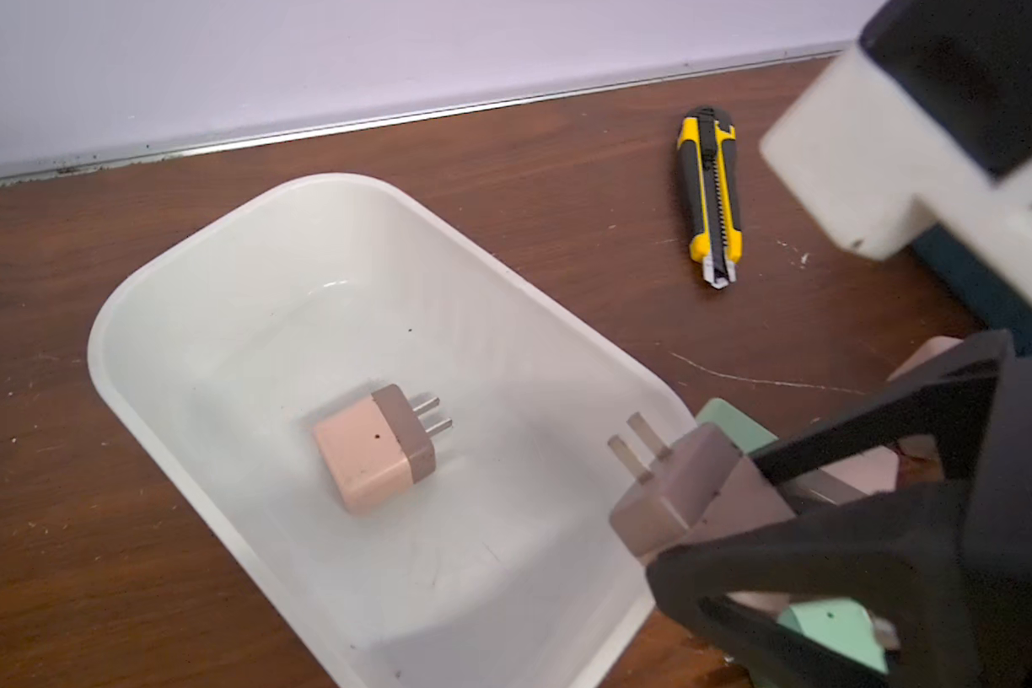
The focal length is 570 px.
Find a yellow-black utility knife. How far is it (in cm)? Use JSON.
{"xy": [707, 141], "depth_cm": 39.2}
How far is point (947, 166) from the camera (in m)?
0.083
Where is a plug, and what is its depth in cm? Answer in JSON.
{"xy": [376, 446], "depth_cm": 25.7}
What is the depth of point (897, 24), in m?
0.081
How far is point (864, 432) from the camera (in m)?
0.149
